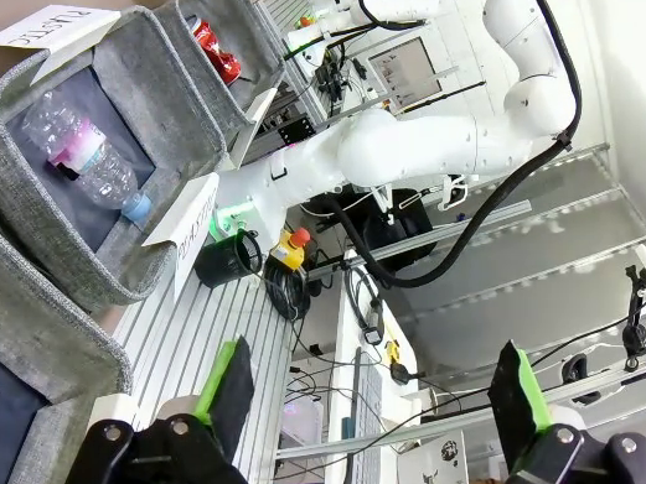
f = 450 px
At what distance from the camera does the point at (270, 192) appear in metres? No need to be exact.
0.9 m
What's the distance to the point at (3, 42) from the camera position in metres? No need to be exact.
0.3 m
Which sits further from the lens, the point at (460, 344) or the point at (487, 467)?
the point at (460, 344)
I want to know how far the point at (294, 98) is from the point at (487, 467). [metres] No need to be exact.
2.3 m
